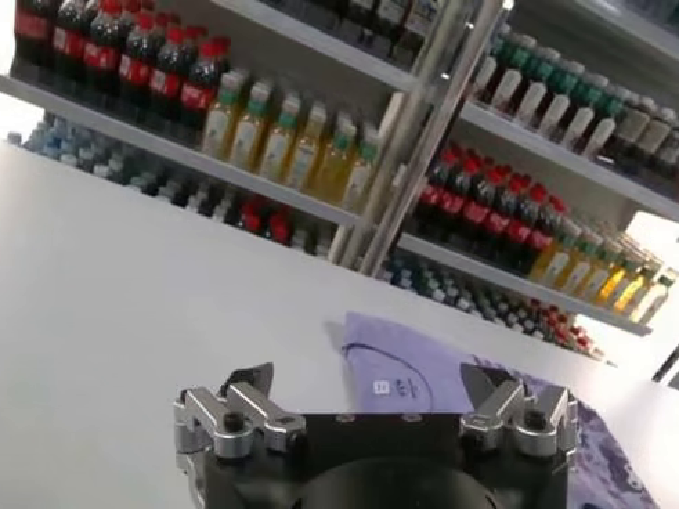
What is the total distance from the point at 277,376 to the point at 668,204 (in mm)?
1329

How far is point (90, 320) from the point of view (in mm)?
361

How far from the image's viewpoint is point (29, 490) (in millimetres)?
236

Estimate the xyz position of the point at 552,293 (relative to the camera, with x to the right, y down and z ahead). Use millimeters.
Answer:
(606, 112, 1290)

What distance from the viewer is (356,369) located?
0.440 meters

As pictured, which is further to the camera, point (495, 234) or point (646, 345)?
point (646, 345)

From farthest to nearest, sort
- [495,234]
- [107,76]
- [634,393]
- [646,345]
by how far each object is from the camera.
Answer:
[646,345] → [495,234] → [107,76] → [634,393]

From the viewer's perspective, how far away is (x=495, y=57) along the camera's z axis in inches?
44.05

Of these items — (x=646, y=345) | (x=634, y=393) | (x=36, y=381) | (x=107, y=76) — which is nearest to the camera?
(x=36, y=381)

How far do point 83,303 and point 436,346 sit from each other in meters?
0.351

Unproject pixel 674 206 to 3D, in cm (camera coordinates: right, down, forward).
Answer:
(94.2, -13.4, 127.1)

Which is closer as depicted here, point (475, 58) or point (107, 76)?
point (475, 58)

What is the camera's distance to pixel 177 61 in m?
1.026

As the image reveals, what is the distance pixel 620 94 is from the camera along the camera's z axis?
1167mm

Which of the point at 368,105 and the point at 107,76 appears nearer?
the point at 107,76

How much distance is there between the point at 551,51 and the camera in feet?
3.687

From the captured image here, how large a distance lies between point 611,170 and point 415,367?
105.2 centimetres

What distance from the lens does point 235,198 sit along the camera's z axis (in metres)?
1.324

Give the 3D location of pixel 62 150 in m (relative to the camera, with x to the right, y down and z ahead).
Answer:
(-0.699, -0.263, 1.153)

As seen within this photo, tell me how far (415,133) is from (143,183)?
27.50 inches

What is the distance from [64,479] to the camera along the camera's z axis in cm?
24.8

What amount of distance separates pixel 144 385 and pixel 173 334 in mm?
65

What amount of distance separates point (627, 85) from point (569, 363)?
1.169 metres
